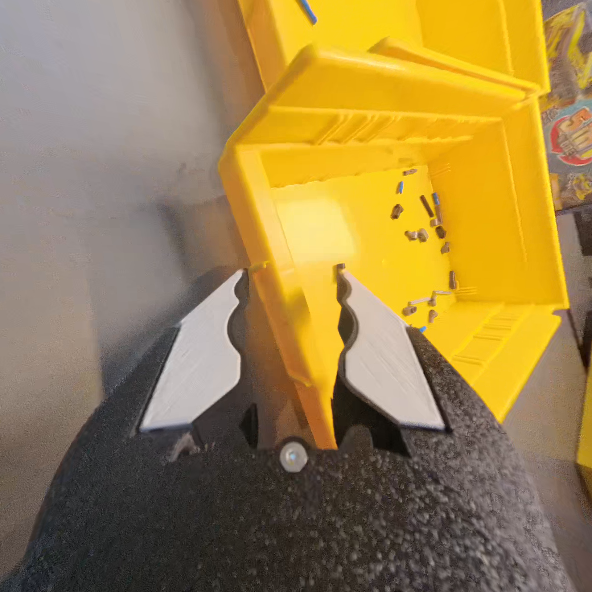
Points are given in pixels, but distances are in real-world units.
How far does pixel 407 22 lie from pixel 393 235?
258 millimetres

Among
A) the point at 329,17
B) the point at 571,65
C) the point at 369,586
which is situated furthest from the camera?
the point at 571,65

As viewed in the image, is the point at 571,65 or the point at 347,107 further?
the point at 571,65

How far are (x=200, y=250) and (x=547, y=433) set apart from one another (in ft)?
1.70

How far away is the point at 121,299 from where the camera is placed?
140mm

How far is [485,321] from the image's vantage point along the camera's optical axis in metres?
0.27

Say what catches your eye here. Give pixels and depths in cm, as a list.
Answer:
- yellow bin (525,256): 26.9 cm

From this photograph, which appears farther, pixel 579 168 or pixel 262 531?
pixel 579 168

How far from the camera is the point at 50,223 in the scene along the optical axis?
0.12 metres

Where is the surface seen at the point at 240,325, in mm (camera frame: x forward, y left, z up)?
(100, 23, -12)

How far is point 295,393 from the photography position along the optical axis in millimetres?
199

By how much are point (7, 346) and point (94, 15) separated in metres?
0.18

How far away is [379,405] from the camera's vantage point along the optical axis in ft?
0.21

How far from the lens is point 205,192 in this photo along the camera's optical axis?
0.548 ft

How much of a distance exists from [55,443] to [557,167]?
52.6 centimetres

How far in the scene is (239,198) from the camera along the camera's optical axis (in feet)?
0.45

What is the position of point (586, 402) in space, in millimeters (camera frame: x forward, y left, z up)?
(438, -512, -188)

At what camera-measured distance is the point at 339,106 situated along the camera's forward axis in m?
0.12
